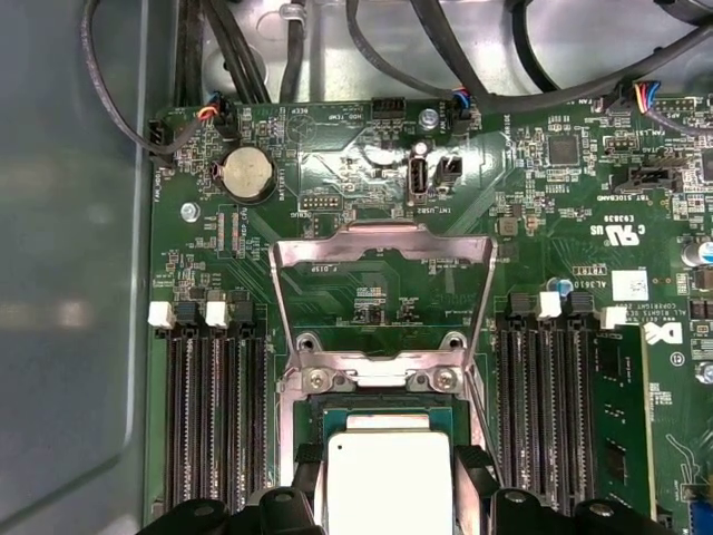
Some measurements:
**At what distance from the camera does the cover at <379, 236> appear?**
11.3 centimetres

**From where this photo was taken, how far away is pixel <213, 476>?**
16.4 centimetres

**So how far away from us is pixel <402, 395> in this picture?**
16.1 centimetres

**Which one is less deep in the scene, pixel <623, 390> or pixel <330, 123>?**
pixel <623, 390>

**Which lies at the greater depth: pixel <594, 483> or pixel <173, 21>?**
pixel <173, 21>

**How far from the camera would you say pixel <595, 227> is?**
16.8 centimetres

